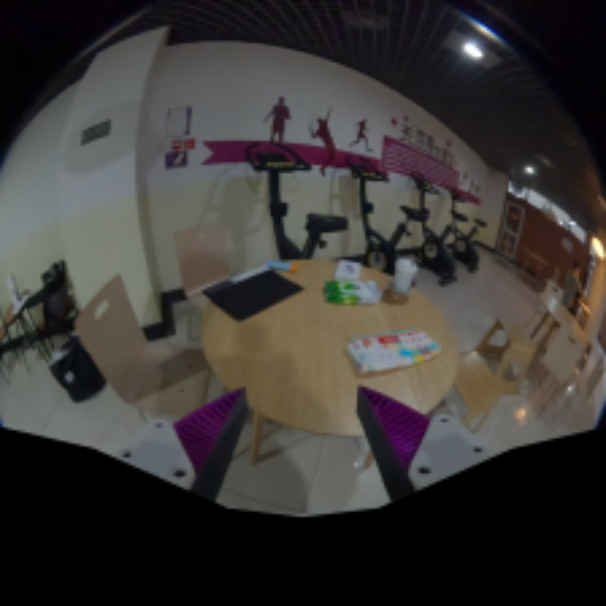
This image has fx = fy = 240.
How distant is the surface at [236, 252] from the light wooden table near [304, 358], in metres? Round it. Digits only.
2.0
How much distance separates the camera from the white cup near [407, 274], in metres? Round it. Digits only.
0.9
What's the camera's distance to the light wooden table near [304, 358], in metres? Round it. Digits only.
0.6
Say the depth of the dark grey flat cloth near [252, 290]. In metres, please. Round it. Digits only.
0.9
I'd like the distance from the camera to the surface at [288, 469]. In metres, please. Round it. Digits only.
1.0
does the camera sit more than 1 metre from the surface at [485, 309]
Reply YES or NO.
YES
